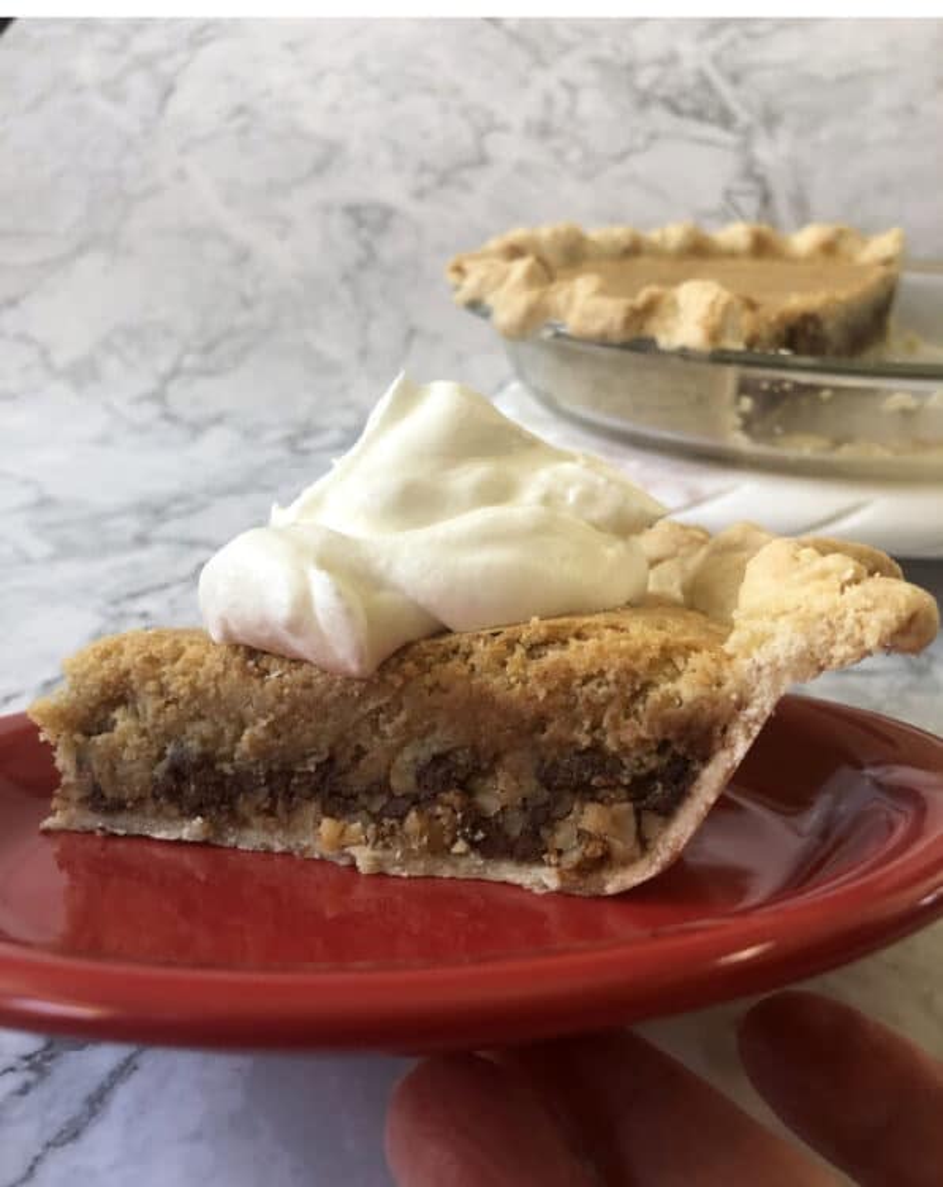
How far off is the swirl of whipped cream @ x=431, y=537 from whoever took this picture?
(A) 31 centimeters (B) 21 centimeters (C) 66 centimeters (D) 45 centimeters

(A) 31 centimeters

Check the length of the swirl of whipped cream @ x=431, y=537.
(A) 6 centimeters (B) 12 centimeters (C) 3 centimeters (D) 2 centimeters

(A) 6 centimeters

